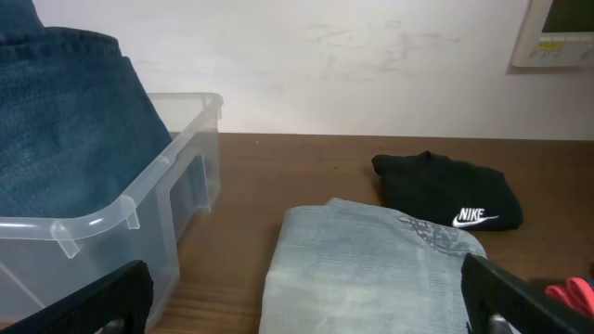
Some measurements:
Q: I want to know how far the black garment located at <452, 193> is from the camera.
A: 15.1 inches
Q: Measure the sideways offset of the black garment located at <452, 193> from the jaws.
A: right: 7.9 inches
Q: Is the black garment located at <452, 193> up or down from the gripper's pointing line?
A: down
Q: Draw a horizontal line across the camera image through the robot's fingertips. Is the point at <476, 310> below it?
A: yes
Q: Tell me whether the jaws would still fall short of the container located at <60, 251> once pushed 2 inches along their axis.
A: yes
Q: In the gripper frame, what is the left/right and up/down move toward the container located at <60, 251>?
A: left: 6.4 inches; down: 2.7 inches
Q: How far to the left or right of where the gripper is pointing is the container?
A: left: 6.4 inches
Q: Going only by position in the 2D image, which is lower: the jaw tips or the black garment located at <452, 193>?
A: the jaw tips
